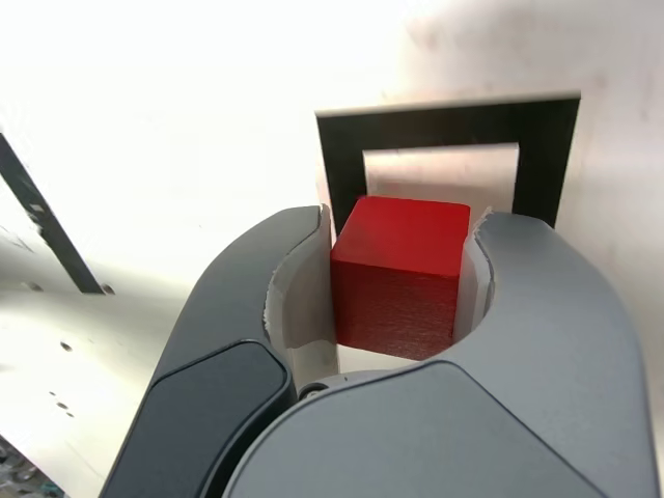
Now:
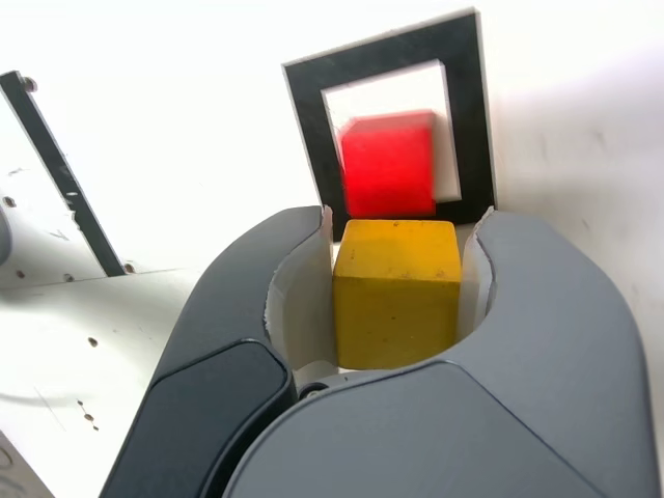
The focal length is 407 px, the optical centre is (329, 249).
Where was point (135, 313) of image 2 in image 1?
[114, 329]
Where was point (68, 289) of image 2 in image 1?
[37, 298]
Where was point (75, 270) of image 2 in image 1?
[43, 281]
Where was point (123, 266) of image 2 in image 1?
[101, 285]
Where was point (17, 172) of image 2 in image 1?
out of view
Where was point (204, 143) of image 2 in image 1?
[203, 183]
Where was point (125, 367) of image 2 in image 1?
[102, 372]
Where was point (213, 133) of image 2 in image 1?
[214, 173]
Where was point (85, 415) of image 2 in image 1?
[58, 403]
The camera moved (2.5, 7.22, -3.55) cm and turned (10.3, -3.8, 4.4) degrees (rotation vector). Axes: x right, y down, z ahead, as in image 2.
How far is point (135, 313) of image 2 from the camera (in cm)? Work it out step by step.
Match in image 1: (114, 329)
Lens distortion: small
Corrected for the turn = (114, 329) rotated by (-10.3, 3.8, -4.4) degrees = (146, 421)
Shift in y = 421 - 313 = 108 px
Pixels from centre = 421 - 249 = 172 px
Depth = (focal length · move down - pixels from centre · move ahead) / shift = (407 · 7.22 - 172 · (-3.55)) / 108 = (2938.54 - (-610.6)) / 108 = 3549.14 / 108 = 32.9 cm
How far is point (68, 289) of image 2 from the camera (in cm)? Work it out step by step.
Match in image 1: (37, 298)
Lens distortion: small
Corrected for the turn = (37, 298) rotated by (-10.3, 3.8, -4.4) degrees = (72, 392)
Shift in y = 392 - 289 = 103 px
Pixels from centre = 392 - 249 = 143 px
Depth = (focal length · move down - pixels from centre · move ahead) / shift = (407 · 7.22 - 143 · (-3.55)) / 103 = (2938.54 - (-507.65)) / 103 = 3446.19 / 103 = 33.5 cm
